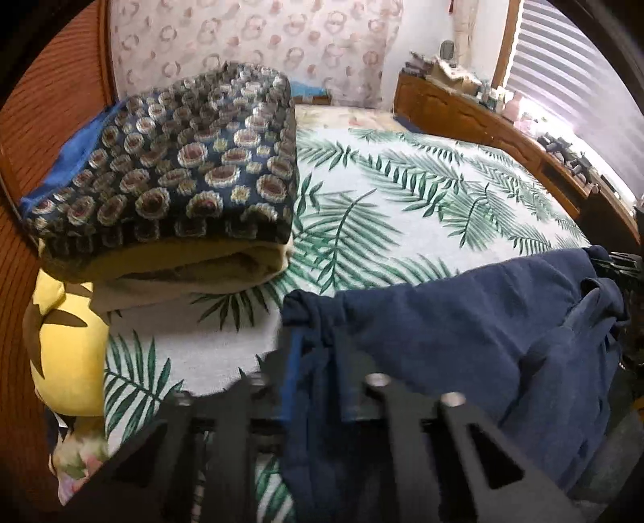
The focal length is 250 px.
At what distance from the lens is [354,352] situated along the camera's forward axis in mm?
93

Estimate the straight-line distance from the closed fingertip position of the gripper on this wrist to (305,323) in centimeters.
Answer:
0.9

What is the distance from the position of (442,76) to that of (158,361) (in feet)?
6.967

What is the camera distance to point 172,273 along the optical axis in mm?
123

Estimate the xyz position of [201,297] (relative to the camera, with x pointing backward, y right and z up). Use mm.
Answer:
(-141, -73, -19)

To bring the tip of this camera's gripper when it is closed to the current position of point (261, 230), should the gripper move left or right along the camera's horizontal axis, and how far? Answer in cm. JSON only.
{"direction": "left", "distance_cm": 2.5}

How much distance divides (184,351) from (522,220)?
393 millimetres

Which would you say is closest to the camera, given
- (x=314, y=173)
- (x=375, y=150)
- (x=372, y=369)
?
(x=372, y=369)

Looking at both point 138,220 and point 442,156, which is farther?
point 442,156

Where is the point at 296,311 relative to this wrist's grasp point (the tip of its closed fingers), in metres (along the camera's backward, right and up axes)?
(-0.003, -0.013, 0.010)

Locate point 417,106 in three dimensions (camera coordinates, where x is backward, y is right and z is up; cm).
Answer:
(-164.0, 81.7, 135.0)

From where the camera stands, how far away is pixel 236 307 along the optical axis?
0.140m

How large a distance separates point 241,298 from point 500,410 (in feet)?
0.560

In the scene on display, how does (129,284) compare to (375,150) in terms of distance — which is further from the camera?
(375,150)

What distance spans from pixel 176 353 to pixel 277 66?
206.8 cm

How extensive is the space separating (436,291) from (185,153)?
169 millimetres

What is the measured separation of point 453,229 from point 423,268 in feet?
0.231

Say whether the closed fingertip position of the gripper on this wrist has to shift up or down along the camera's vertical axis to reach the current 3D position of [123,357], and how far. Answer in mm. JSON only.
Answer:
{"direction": "down", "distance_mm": 21}

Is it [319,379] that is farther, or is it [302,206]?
[302,206]

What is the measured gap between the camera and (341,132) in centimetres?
31.4

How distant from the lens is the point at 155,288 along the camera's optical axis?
0.416 ft

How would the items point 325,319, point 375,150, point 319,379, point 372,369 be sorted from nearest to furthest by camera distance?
point 372,369, point 319,379, point 325,319, point 375,150

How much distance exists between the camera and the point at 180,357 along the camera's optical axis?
4.57 inches

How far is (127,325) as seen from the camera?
121 millimetres

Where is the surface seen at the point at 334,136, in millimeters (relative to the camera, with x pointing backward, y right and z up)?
(-303, 19, 177)

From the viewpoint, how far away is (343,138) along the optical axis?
30.2 cm

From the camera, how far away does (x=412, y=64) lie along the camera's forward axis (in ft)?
4.933
